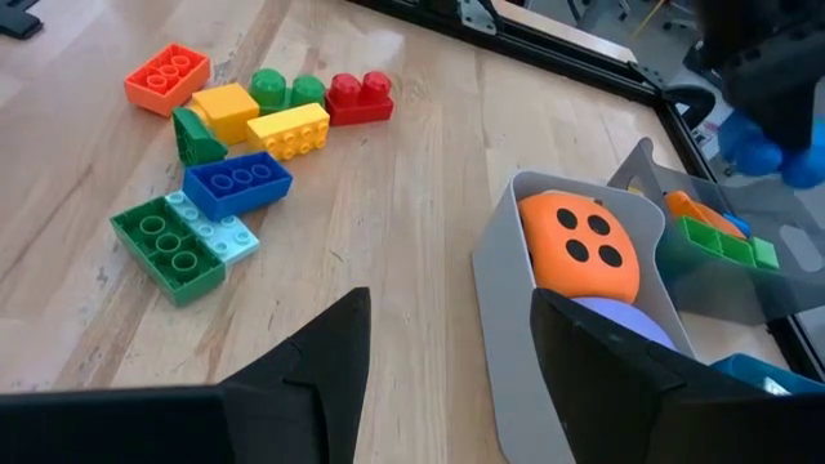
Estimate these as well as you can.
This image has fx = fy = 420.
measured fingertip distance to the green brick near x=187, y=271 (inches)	7.7
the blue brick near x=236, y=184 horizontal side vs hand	left
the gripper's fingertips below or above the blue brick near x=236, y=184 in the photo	below
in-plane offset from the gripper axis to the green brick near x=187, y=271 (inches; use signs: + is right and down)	[-5.7, 1.9]
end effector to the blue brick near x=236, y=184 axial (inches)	7.0
